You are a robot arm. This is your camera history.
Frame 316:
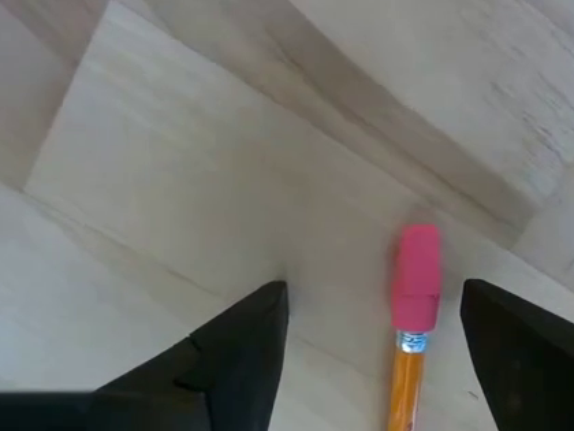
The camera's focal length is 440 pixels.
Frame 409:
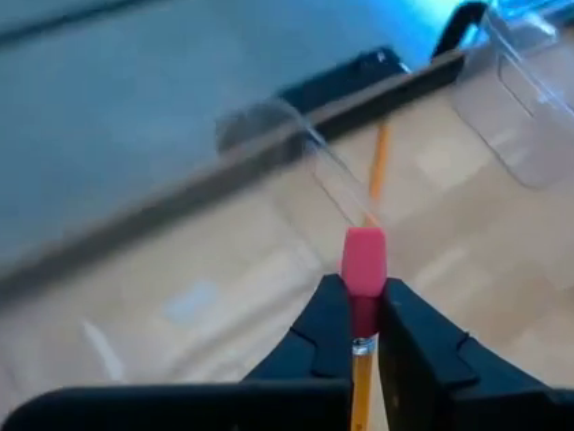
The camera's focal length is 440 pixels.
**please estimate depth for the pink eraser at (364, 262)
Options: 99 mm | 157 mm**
99 mm

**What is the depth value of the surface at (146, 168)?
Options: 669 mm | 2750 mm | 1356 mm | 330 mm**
1356 mm

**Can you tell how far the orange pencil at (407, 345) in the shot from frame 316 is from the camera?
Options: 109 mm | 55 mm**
109 mm

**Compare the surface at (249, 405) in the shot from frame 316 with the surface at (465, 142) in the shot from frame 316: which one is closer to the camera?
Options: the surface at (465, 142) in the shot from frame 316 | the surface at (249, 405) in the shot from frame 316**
the surface at (249, 405) in the shot from frame 316

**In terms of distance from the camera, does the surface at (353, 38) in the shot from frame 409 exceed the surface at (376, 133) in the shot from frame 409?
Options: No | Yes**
Yes

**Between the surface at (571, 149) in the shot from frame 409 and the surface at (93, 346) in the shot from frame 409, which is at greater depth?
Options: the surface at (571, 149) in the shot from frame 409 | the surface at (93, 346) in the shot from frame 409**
the surface at (571, 149) in the shot from frame 409

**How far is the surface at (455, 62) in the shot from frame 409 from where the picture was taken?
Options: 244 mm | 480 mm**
480 mm

